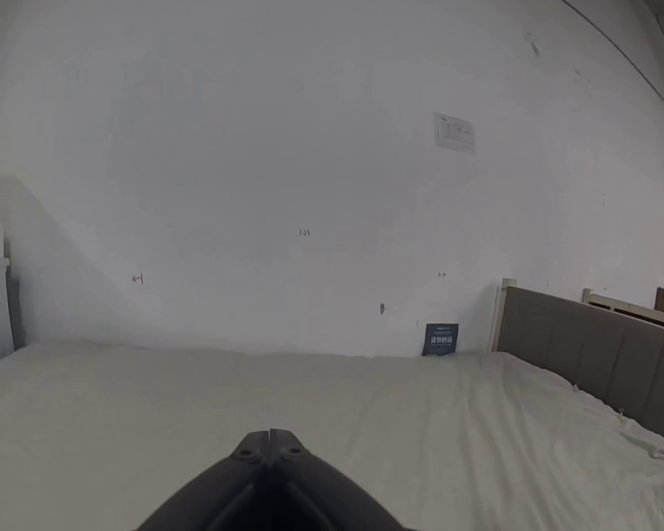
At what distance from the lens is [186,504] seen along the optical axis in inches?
2.17

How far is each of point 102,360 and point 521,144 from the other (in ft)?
6.795

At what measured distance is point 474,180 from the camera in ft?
4.443

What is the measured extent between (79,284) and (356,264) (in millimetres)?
1131

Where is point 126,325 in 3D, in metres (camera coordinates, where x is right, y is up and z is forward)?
(-0.801, -0.225, 1.038)

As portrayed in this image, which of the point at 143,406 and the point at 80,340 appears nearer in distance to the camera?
the point at 143,406

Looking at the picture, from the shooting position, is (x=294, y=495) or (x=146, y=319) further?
(x=146, y=319)

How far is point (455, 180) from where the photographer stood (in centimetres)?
133.0

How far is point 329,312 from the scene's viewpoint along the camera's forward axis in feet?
4.030

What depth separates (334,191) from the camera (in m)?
1.207

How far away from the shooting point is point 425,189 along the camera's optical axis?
4.256 ft

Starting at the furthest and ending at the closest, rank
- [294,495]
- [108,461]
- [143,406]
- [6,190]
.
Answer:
[6,190], [143,406], [108,461], [294,495]

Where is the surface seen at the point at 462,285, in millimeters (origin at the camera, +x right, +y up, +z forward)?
(591, -78, 1366)

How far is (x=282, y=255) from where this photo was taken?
1.174 meters

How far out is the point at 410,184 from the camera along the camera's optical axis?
1.279 metres

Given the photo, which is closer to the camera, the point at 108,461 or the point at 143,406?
the point at 108,461

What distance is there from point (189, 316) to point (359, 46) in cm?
135.2

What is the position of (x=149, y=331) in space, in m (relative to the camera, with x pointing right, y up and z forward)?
(-0.704, -0.250, 1.063)

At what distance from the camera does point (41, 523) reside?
199 millimetres

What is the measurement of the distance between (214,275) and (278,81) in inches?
32.24

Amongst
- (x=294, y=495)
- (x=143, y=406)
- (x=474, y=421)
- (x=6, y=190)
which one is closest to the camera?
(x=294, y=495)

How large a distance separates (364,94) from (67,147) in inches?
49.34

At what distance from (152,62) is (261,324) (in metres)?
1.196
